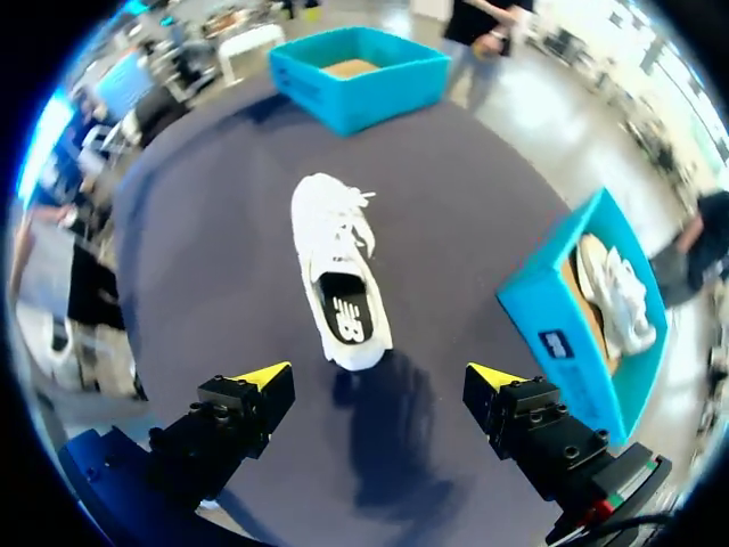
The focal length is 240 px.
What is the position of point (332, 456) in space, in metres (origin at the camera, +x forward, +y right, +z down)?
(0.276, -0.070, 0.257)

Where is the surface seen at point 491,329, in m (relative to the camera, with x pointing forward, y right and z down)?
(0.338, 0.172, 0.077)

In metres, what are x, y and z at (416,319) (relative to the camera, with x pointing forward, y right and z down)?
(0.337, 0.052, 0.056)

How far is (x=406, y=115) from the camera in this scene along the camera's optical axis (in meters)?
0.452

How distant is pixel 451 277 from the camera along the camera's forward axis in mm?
357

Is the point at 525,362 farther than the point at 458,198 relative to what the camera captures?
No

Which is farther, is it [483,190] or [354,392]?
[483,190]

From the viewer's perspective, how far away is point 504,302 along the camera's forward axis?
0.341 m

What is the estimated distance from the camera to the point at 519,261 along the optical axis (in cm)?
37.3

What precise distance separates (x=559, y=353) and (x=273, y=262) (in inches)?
17.92

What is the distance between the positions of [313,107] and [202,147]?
311 millimetres

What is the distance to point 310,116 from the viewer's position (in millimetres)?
440

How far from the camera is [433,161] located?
41.7cm

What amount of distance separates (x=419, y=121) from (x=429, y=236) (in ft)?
0.976

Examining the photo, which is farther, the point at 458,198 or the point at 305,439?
the point at 458,198

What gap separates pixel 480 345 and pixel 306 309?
0.262m

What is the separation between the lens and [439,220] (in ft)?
1.252

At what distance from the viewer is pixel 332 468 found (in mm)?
269

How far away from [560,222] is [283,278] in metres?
0.549

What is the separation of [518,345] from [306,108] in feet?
2.159

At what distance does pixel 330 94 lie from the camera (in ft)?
1.099
